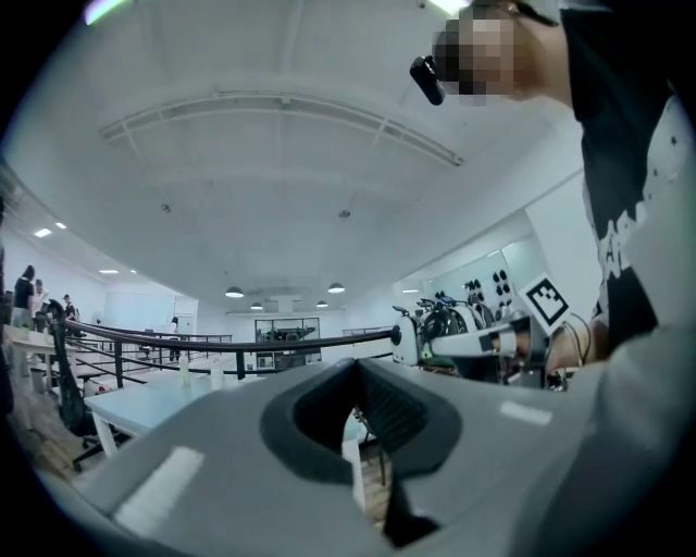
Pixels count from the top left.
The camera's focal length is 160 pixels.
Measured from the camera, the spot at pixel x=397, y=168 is 2.53 m away.
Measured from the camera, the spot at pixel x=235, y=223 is 3.29 m away.
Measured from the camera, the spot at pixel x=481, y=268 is 3.74 m away.
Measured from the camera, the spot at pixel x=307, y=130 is 1.77 m away.
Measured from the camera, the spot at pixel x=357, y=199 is 3.23 m away.
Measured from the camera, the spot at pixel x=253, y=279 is 6.12 m away.
